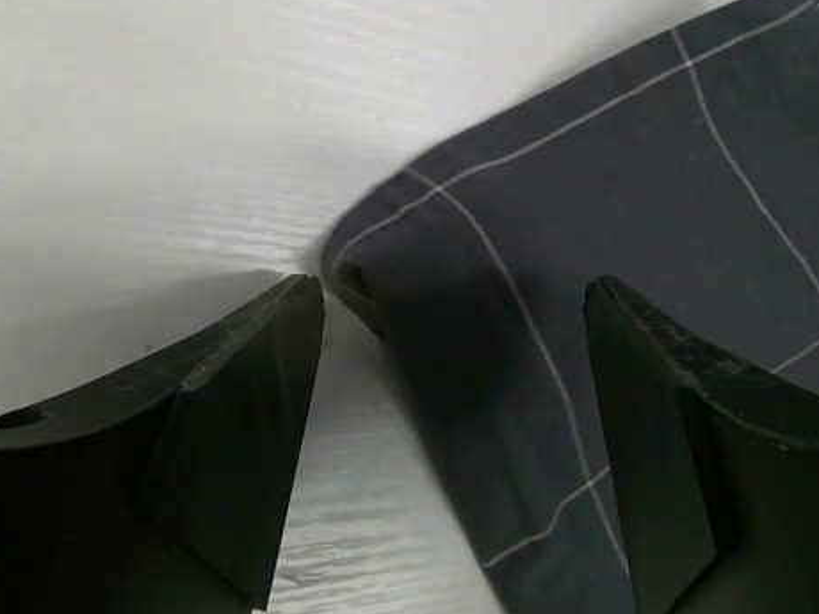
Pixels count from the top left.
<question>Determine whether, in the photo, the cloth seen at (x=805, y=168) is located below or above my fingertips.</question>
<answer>above</answer>
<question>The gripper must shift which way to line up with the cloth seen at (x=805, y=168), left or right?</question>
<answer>right</answer>
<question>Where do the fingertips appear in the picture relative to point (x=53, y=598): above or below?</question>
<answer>above</answer>
